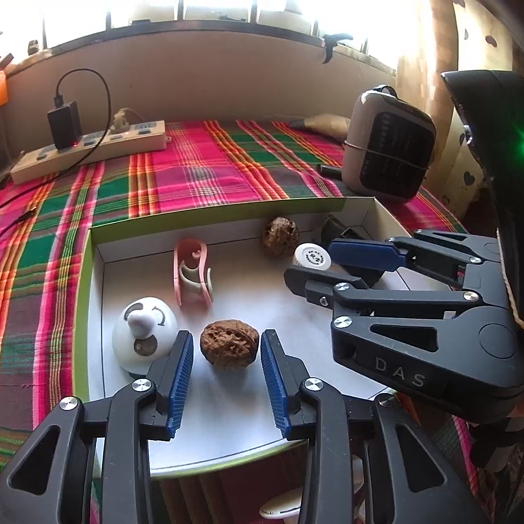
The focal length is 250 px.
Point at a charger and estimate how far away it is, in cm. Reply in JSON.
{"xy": [64, 126], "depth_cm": 25.2}
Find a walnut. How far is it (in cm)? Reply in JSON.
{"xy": [229, 343], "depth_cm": 11.4}
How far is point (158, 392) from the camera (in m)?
0.075
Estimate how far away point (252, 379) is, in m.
0.126
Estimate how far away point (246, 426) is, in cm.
10.9
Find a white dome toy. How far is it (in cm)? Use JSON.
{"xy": [144, 331], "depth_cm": 11.4}
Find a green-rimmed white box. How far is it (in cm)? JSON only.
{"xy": [86, 282], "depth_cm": 12.6}
